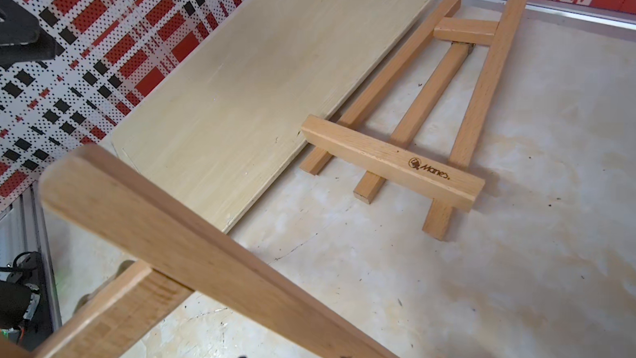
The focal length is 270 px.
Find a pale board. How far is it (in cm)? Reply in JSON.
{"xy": [211, 137], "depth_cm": 43.8}
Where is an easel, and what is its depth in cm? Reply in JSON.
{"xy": [445, 183], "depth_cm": 23.7}
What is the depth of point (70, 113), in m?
0.59
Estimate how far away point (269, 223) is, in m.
0.35
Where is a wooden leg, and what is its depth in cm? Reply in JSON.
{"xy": [130, 212], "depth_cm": 7.9}
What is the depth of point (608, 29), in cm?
30.0
